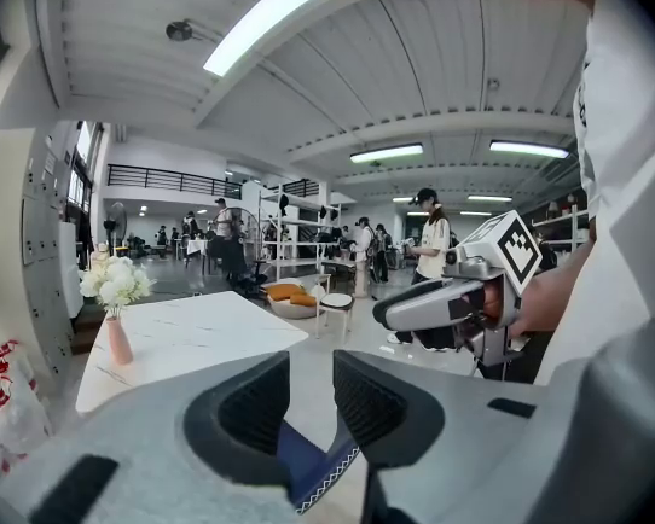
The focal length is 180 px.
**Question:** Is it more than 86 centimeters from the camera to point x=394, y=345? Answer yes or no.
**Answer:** yes

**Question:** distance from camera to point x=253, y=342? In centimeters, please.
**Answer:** 55 centimeters

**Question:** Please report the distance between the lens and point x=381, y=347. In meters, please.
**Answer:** 1.87 meters

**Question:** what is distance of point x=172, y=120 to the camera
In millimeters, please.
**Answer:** 1563 millimeters

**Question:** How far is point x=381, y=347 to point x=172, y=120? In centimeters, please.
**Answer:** 393 centimeters

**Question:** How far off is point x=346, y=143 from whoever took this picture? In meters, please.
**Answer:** 2.72 meters

